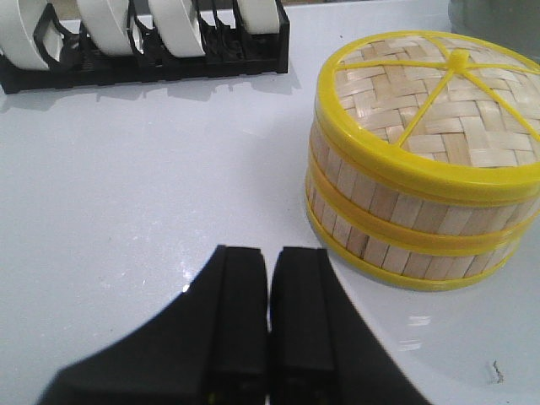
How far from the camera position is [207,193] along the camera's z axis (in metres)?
0.455

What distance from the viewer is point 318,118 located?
1.161 feet

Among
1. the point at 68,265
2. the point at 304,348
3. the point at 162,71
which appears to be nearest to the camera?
the point at 304,348

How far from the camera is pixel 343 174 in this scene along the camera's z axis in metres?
0.338

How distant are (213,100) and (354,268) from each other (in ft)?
1.027

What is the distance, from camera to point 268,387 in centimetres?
7.4

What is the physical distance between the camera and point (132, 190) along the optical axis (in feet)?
1.491

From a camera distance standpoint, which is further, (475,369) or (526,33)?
(526,33)

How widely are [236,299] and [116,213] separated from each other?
0.373 meters

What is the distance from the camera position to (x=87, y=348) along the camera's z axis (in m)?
0.334

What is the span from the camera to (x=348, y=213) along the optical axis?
35.7cm

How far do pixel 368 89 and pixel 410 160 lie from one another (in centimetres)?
8.1

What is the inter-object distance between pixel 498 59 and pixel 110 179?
0.403 metres

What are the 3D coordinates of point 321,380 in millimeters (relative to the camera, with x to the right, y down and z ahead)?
(9, 34, 72)

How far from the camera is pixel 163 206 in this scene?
17.31 inches

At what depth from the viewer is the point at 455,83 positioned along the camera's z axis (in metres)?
0.327

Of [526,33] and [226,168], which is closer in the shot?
[226,168]

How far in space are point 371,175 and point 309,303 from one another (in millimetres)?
236

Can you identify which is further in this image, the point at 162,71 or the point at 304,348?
the point at 162,71

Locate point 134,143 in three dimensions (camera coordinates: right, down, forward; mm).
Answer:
(-167, -49, 510)

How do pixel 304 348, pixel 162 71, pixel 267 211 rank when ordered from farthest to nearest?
pixel 162 71 > pixel 267 211 > pixel 304 348

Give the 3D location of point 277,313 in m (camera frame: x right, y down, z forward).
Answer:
(0.001, 0.028, 0.089)

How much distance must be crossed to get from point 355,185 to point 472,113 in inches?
3.92
